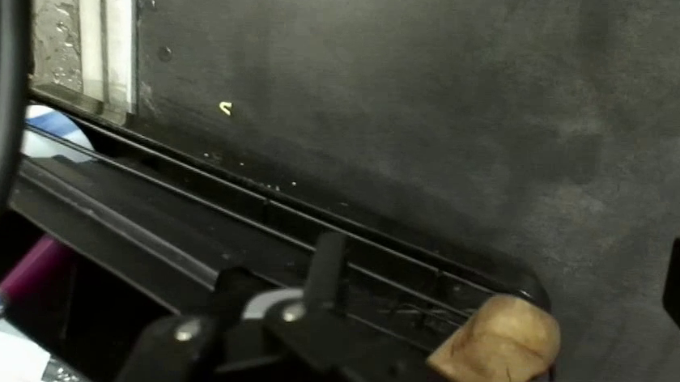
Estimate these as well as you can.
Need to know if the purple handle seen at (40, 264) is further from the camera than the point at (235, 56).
No.
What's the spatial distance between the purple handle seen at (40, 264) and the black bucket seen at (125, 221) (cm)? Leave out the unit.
4
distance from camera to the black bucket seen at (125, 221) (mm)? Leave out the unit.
267
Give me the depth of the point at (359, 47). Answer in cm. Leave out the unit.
34
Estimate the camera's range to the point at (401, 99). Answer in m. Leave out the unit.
0.34
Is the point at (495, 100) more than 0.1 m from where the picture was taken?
Yes.
